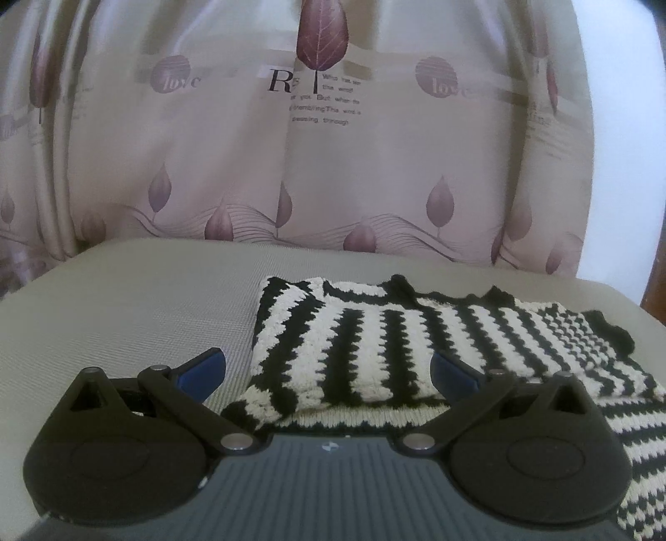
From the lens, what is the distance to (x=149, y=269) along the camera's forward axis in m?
0.403

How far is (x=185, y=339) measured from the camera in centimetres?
26.2

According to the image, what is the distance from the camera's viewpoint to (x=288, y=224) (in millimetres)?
512

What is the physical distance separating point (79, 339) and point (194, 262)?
0.746ft

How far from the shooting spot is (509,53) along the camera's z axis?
15.05 inches

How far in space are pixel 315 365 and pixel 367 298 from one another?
16.3cm

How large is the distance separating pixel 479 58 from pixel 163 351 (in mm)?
633

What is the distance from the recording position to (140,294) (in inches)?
13.10

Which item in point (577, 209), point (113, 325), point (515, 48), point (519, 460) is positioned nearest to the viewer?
point (519, 460)

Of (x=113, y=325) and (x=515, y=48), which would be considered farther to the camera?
(x=515, y=48)

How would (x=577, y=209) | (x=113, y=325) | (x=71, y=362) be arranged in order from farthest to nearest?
1. (x=577, y=209)
2. (x=113, y=325)
3. (x=71, y=362)

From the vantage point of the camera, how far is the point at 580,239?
1.702 ft

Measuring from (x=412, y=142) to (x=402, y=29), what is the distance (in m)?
0.202

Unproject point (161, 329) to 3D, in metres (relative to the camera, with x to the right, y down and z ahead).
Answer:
(-0.165, 0.052, 0.271)

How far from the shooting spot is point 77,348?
219 mm

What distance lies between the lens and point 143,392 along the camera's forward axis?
0.258 feet

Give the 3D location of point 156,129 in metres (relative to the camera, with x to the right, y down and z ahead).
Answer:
(-0.306, -0.264, 0.444)

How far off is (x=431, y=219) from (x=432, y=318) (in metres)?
0.283

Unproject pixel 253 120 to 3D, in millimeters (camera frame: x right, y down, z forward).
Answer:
(-123, -259, 456)

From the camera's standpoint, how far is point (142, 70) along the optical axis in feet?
1.261

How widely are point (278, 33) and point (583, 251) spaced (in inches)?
30.39

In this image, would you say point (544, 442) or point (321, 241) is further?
point (321, 241)

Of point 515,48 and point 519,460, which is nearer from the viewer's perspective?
point 519,460
